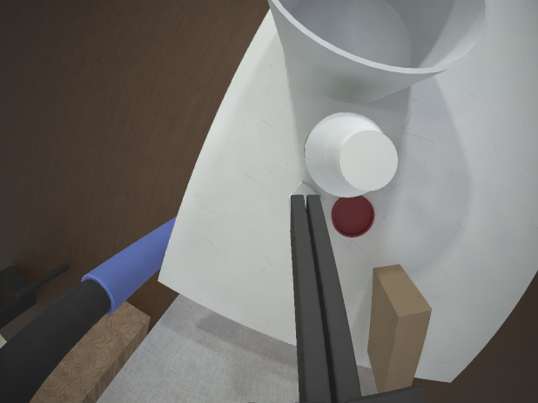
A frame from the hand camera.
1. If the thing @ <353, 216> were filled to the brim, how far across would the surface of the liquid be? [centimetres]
5
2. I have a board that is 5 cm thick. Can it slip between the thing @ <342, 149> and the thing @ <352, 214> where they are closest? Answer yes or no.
No
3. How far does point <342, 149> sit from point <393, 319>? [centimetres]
22
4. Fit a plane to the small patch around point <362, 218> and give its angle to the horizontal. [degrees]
0
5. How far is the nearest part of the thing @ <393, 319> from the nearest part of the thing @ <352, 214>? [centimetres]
6
